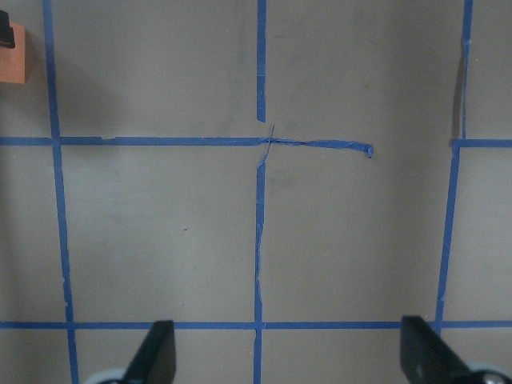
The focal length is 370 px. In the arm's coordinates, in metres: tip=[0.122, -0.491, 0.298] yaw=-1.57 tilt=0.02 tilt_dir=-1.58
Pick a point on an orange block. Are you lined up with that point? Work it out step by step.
Orange block: at (11, 58)
Going straight down, the gripper lands at: (263, 213)
Offset right in the image ≈ -0.276 m
Offset up in the image ≈ 0.186 m
Image right, in the arm's axes = (cos(yaw), sin(yaw)) = (cos(-1.57), sin(-1.57)) = (0.001, -1.000)
Image up, in the arm's axes = (-sin(yaw), cos(yaw)) = (1.000, 0.001)
Move = offset right * image right + offset up * image up = -0.276 * (0.001, -1.000) + 0.186 * (1.000, 0.001) = (0.186, 0.276) m
Target = tip + move = (0.122, -0.491) + (0.186, 0.276) = (0.308, -0.215) m
Distance to move = sqrt(0.186^2 + 0.276^2) = 0.333 m
Lined up (within 0.02 m)? 0.333 >= 0.02, so no
